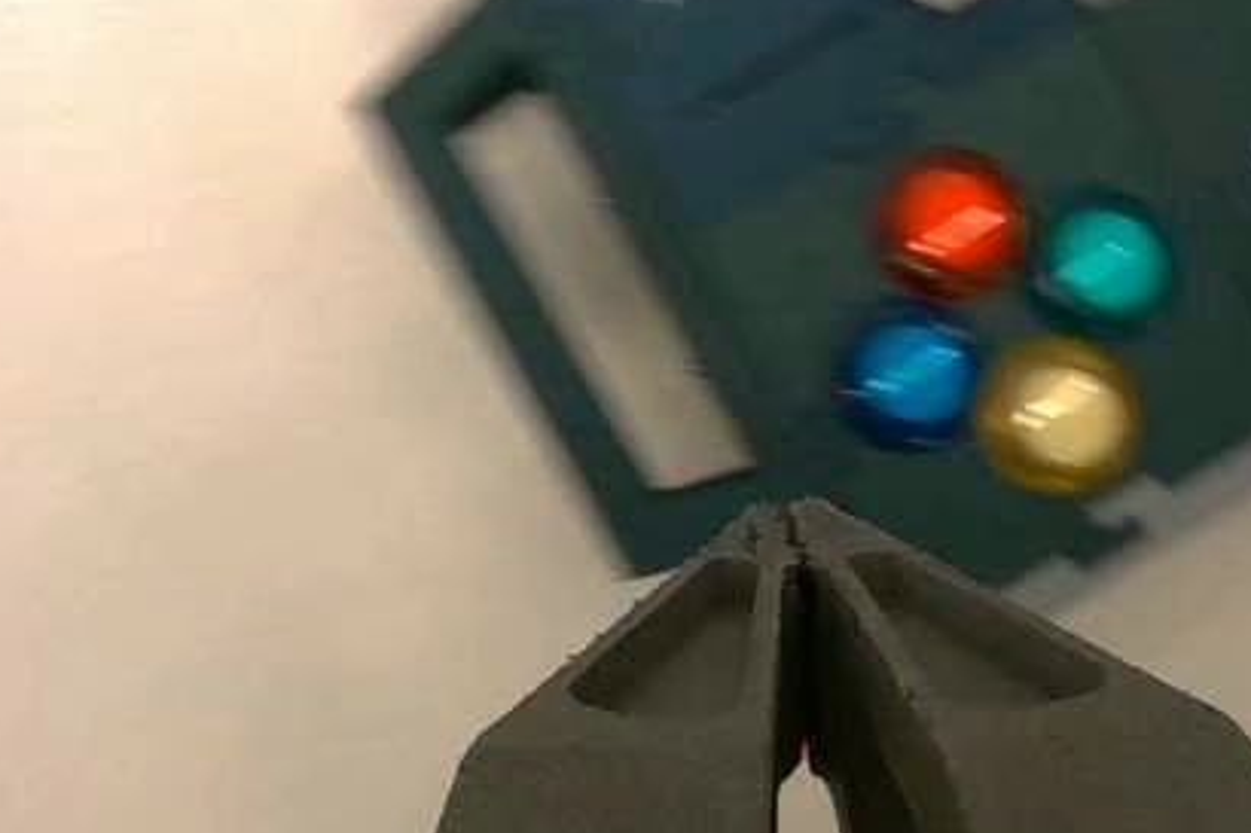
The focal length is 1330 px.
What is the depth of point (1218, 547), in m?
0.369
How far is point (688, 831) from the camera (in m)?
0.074
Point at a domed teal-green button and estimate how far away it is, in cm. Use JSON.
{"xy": [1103, 257], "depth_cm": 27.4}
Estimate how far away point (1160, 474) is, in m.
0.282
